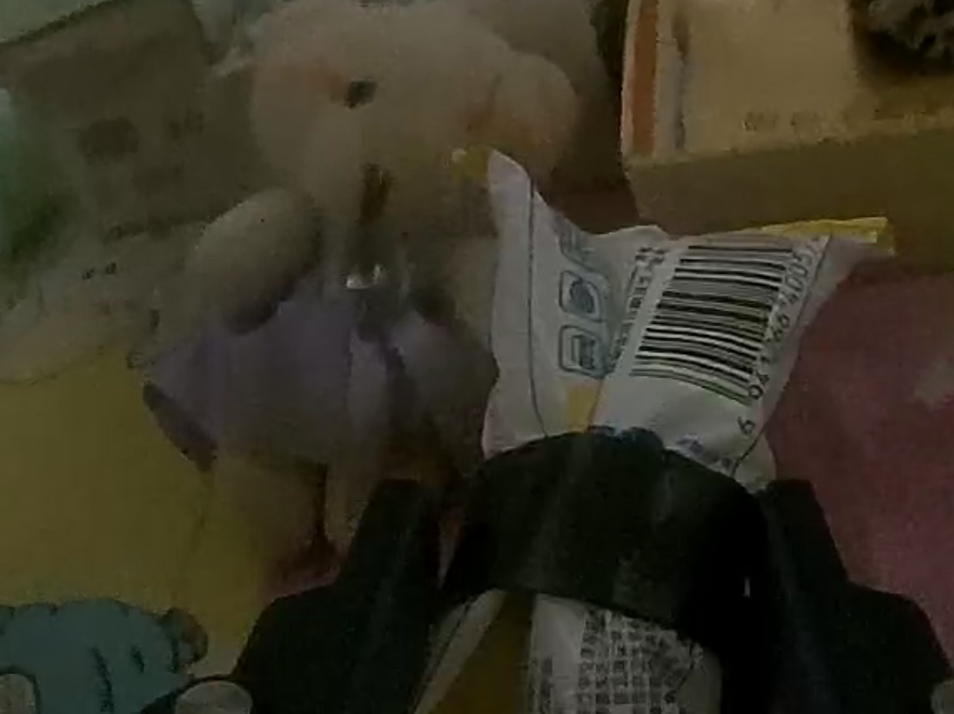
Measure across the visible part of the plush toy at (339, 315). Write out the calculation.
Physical size: about 10.3 cm
Endpoints: (268, 554), (433, 3)
Size in the image = sqrt((433 - 268)^2 + (554 - 3)^2) = 575 px
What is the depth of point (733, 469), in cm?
11.5
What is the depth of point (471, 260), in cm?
15.1
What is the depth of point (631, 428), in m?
0.115
